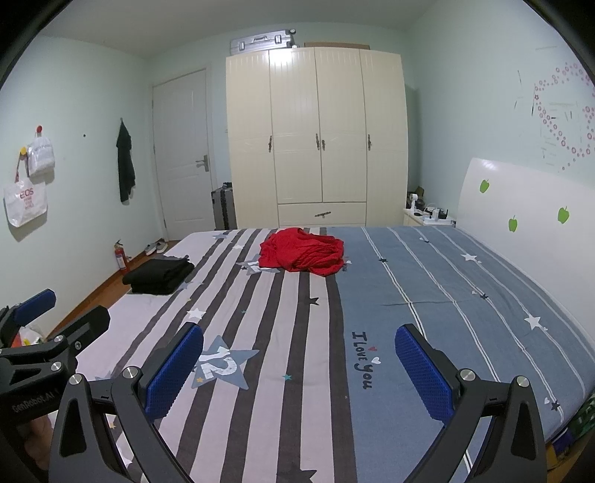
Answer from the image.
Q: The spot at pixel x=453, y=119 or the spot at pixel x=111, y=295, farther from camera?
Options: the spot at pixel x=453, y=119 | the spot at pixel x=111, y=295
A: the spot at pixel x=111, y=295
Q: Range to the spot at pixel x=275, y=155?
Options: 2.83 meters | 4.56 meters | 1.76 meters | 1.09 meters
A: 1.76 meters
Q: the spot at pixel x=150, y=134 further than 3.9 meters from cam
Options: No | Yes
A: No
Q: what's the real distance the spot at pixel x=453, y=119 to the spot at pixel x=275, y=155
Options: 1.54 meters | 0.99 meters
A: 1.54 meters
Q: Tell me the distance between the camera and the spot at pixel x=430, y=134.
Options: 1.71 meters | 2.54 meters | 1.15 meters | 3.77 meters
A: 1.71 meters
Q: Is it the case that the spot at pixel x=344, y=130 is closer to the camera than the spot at pixel x=256, y=347?
Options: Yes | No
A: No
Q: Distance between the spot at pixel x=430, y=134 and the spot at pixel x=344, y=130 please
Options: 0.46 meters | 0.91 meters
A: 0.91 meters
